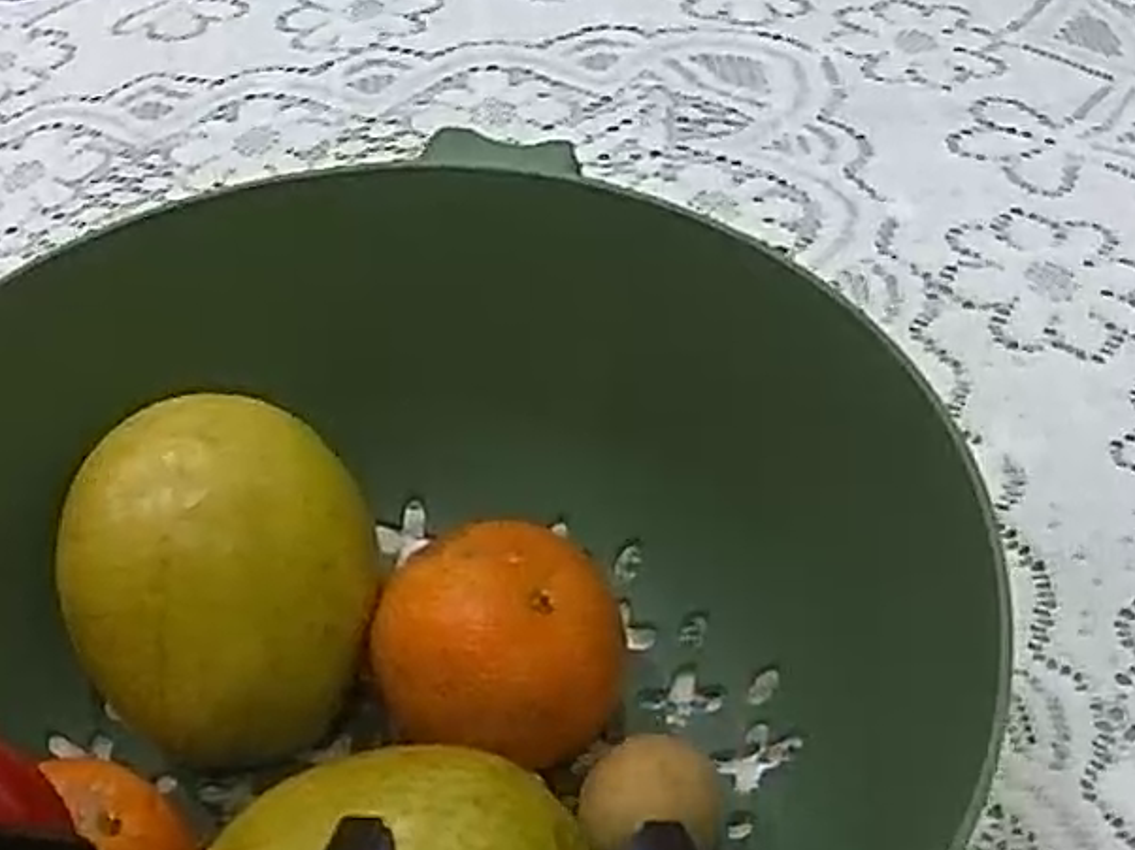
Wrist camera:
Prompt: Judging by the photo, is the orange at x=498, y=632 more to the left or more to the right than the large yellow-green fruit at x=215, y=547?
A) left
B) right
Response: B

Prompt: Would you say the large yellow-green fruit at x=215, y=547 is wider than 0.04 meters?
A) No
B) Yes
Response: B

